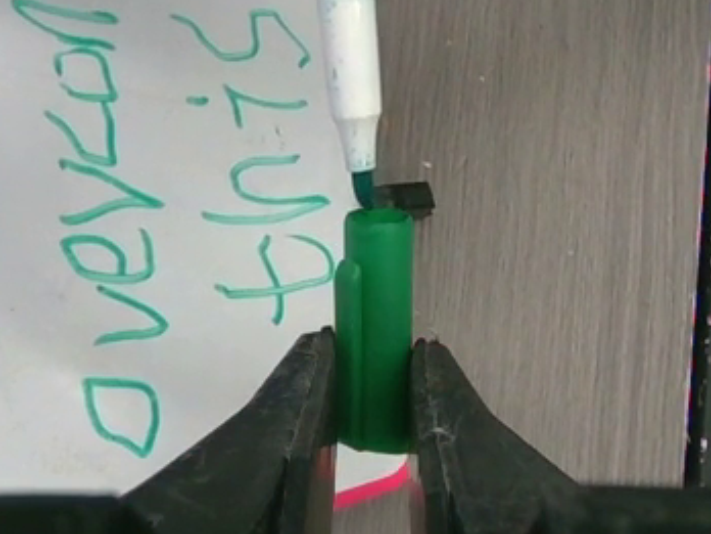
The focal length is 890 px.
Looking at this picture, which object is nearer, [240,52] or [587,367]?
[240,52]

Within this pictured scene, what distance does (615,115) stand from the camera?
412 millimetres

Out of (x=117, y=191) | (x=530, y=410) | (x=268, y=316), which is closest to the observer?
(x=117, y=191)

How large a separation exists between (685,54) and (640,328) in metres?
0.133

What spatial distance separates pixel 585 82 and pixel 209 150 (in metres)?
0.187

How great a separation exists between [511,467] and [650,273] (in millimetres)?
334

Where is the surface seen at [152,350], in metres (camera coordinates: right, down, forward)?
(-0.069, 0.028, 0.303)

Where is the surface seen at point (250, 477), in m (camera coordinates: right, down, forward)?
(-0.010, 0.021, 0.087)

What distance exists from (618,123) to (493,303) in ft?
0.341

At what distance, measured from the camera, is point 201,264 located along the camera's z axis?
1.061ft

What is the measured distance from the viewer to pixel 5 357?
270 mm

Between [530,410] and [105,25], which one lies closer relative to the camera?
[105,25]

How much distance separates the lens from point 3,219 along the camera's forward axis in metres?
0.279

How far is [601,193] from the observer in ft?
1.336

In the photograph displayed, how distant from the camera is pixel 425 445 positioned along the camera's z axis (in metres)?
0.097

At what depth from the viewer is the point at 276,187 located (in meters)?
0.355

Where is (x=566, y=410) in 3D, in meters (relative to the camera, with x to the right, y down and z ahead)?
(0.095, 0.064, 0.394)

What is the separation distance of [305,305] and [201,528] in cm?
27.9

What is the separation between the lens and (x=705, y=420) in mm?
387

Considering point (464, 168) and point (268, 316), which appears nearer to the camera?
point (268, 316)

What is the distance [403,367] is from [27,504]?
108mm

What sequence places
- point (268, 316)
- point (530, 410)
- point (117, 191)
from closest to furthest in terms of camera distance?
point (117, 191)
point (268, 316)
point (530, 410)

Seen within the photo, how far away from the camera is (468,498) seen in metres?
0.081
